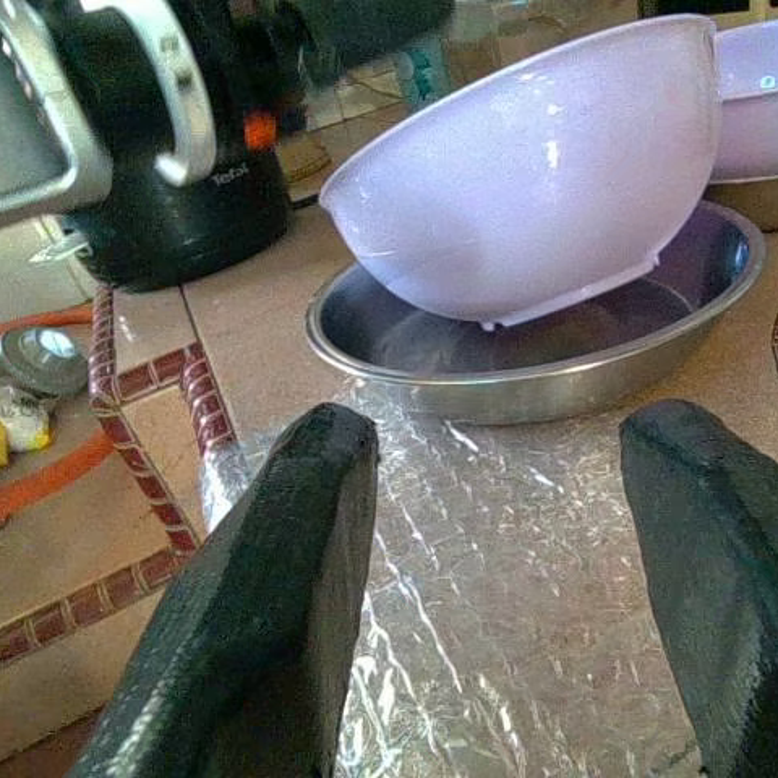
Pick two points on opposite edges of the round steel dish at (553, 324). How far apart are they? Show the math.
Actual span ≈ 12.7 cm
Opposite edges: (331, 365), (749, 288)
Apparent span = √((749 - 331)² + (365 - 288)²) = 425 px
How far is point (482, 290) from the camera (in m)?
0.206
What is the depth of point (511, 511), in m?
0.184
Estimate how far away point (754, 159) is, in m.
0.268
